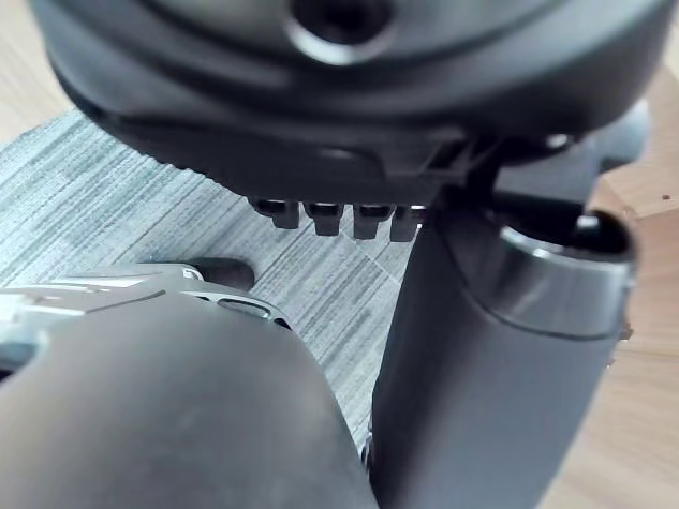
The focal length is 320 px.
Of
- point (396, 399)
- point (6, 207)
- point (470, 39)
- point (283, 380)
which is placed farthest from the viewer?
point (6, 207)

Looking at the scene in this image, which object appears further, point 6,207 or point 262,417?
point 6,207

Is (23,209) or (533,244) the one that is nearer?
(533,244)

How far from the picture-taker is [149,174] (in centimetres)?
54.2

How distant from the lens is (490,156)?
0.149ft

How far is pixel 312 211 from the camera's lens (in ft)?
0.37

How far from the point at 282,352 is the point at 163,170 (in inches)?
21.25

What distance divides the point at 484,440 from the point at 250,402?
0.06m

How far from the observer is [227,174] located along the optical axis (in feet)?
0.23

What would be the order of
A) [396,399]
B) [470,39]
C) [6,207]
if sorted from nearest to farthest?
[470,39] < [396,399] < [6,207]

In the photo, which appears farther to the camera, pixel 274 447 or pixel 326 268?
pixel 326 268

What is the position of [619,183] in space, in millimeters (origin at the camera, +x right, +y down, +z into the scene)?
(563, -142, 626)

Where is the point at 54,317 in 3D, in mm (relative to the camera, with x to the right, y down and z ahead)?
(-110, 25, 126)

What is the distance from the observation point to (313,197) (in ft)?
0.26

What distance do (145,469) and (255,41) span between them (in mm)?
73

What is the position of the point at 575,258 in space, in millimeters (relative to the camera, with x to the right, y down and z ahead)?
(29, 1, 39)

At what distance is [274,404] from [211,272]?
18.22 inches

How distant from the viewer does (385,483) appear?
66 millimetres

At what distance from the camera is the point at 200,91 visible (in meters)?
0.04

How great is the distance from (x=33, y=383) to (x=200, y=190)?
515 mm

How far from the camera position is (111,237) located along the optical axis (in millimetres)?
523

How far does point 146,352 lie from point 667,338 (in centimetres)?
65.5

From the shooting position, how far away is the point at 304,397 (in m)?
0.09
